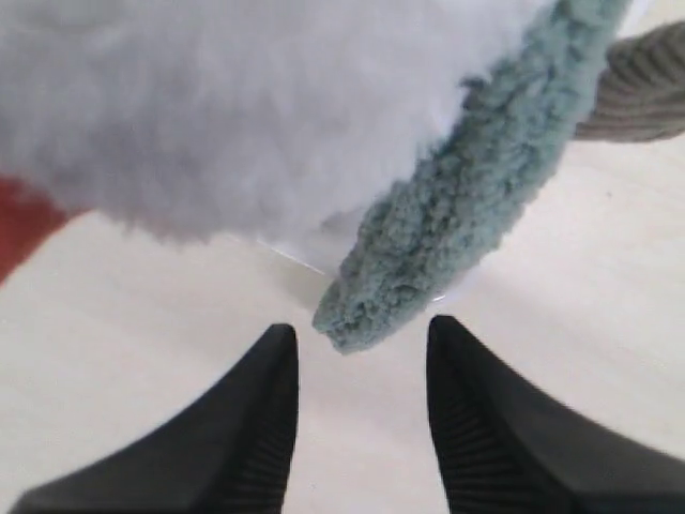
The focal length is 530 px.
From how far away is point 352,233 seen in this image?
230mm

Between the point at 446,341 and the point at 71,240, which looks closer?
the point at 446,341

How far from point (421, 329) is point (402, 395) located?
34 mm

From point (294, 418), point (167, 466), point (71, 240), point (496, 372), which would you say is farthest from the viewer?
point (71, 240)

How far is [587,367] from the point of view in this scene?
0.839ft

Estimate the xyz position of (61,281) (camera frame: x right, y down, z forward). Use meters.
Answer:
(-0.118, 0.019, 0.225)

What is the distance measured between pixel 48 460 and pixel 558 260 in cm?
25.0

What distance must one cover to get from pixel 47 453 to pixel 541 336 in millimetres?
234

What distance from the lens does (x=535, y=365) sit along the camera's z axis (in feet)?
0.831

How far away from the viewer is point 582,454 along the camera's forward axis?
63 millimetres

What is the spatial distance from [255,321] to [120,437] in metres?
0.083

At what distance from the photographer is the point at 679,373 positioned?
0.261 meters

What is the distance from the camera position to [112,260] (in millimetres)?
225

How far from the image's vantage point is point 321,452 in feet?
0.835

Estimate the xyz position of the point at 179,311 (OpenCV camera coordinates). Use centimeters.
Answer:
(-7.1, 3.3, 23.3)

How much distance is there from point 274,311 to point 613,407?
0.174m

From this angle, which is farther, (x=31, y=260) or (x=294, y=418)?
(x=31, y=260)

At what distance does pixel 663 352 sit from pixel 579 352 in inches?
1.66

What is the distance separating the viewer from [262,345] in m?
0.103

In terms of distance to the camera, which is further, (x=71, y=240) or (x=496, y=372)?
(x=71, y=240)

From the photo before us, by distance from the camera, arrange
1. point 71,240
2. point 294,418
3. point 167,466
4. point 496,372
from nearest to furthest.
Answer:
point 167,466
point 496,372
point 294,418
point 71,240

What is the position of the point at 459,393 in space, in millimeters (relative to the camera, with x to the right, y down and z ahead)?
(20, 27, 91)

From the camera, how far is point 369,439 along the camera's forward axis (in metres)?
0.255
